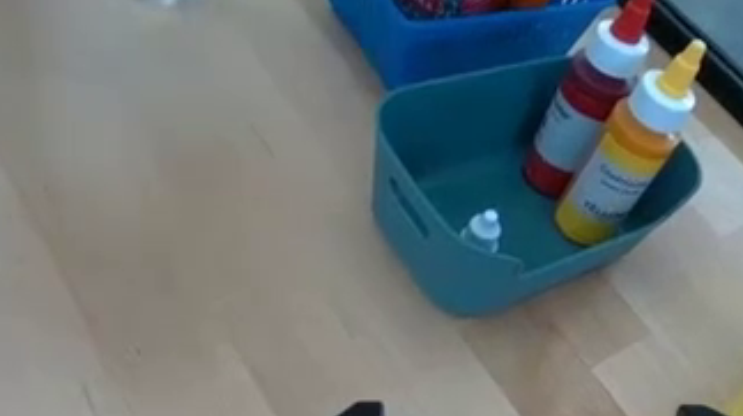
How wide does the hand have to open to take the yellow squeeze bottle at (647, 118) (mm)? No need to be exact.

31 millimetres

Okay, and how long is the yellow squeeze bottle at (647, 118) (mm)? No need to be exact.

115 millimetres

